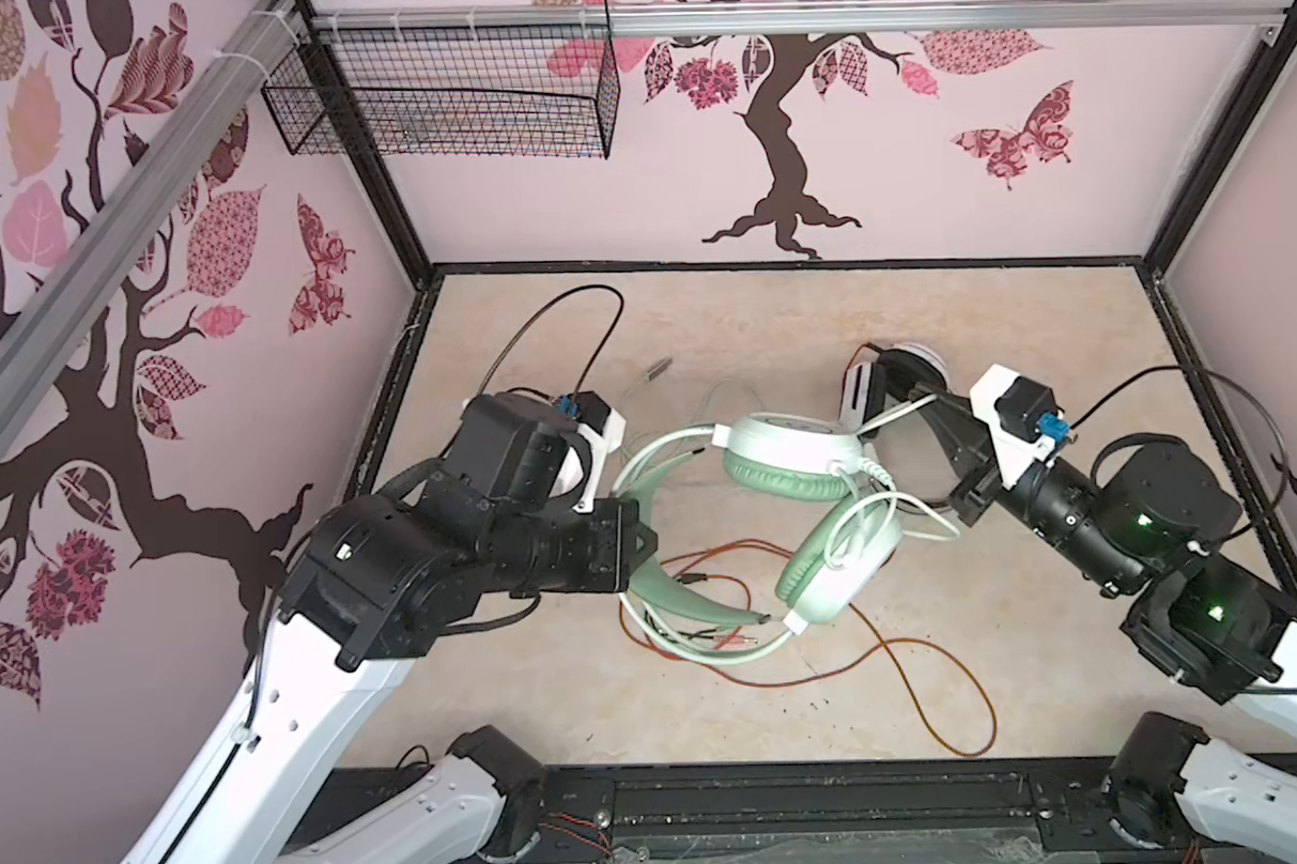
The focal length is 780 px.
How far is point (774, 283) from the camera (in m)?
1.212
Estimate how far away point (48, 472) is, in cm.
62.0
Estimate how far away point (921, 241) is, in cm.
125.3
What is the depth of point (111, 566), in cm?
68.2
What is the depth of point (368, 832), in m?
0.540
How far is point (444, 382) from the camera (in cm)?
109.6
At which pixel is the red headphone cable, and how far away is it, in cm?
(885, 649), 86.2 cm
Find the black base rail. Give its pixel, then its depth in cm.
(592, 815), 75.2 cm
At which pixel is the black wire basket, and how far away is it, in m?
(452, 73), 0.962 m
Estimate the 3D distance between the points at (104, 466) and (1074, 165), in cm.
120.1
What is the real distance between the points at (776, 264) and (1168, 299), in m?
0.631
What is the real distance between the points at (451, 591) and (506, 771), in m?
0.323
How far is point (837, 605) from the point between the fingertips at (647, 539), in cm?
19.7
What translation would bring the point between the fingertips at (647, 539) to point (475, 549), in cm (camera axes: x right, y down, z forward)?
-7.1, -4.7, -20.3
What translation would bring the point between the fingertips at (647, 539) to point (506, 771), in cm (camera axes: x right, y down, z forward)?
-11.8, 19.4, -0.3
